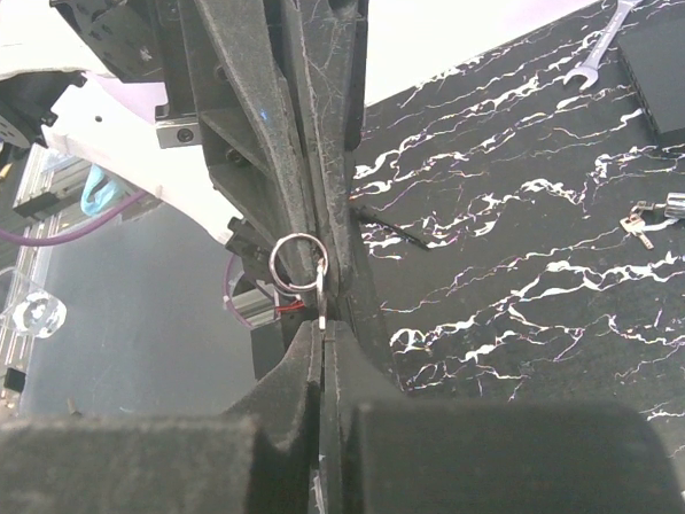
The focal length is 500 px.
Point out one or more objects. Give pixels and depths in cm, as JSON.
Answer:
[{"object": "silver key", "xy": [320, 301], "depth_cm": 13.3}]

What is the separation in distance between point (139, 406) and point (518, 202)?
51.0 centimetres

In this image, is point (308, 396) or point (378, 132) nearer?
point (308, 396)

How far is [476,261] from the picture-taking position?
1.751 feet

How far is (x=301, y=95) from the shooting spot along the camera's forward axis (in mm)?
135

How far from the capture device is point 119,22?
24.6 centimetres

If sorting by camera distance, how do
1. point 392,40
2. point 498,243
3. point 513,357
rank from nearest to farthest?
point 513,357 → point 498,243 → point 392,40

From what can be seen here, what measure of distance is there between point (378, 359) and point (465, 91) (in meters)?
0.391

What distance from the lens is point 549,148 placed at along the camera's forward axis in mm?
574

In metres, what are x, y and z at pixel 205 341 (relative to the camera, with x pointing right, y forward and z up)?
(-0.171, 0.618, -0.106)

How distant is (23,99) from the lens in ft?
1.372

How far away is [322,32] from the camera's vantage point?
13.5cm

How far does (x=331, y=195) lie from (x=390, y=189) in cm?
51.0

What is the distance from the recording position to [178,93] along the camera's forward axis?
0.175 meters

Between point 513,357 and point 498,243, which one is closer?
point 513,357

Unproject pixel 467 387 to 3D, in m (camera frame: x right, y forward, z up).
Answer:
(0.118, 0.468, -0.123)

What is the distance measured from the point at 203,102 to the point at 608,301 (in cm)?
42.6

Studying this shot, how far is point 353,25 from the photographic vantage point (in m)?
0.138
